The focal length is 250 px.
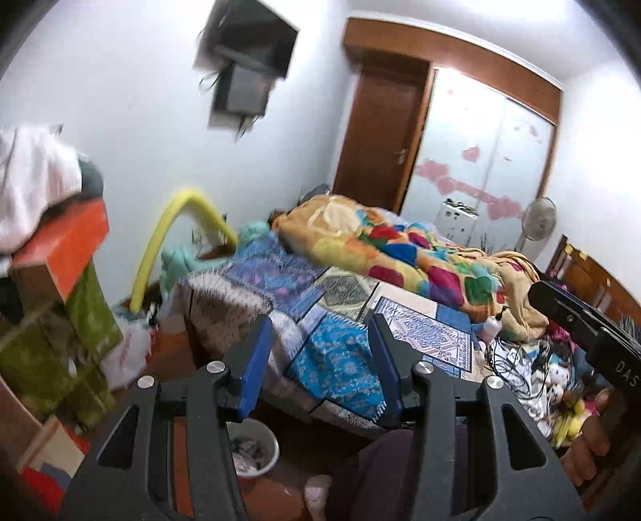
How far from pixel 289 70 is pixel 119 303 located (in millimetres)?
1895

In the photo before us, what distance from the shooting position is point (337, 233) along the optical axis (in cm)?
100.8

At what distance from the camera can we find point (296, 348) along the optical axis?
1.772 ft

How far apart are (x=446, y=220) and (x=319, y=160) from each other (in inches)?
62.00

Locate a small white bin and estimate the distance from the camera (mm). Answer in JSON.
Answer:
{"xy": [251, 451], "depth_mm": 590}

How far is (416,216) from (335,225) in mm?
1677

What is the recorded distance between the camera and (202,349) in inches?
28.40

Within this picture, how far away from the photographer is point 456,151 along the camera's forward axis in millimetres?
2018

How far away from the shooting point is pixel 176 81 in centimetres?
75.0

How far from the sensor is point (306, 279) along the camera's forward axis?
28.31 inches

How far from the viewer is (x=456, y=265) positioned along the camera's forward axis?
93.1cm

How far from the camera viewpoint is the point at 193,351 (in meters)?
0.715

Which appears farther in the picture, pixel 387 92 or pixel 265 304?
pixel 387 92

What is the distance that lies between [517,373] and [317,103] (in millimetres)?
2579

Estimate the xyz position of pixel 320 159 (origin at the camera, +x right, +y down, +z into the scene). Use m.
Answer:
(-0.002, -1.175, 2.738)

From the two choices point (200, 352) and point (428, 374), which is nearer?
point (428, 374)

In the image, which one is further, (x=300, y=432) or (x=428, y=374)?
(x=300, y=432)

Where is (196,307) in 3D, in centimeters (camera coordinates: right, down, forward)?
(-33.0, 13.0, 58.6)
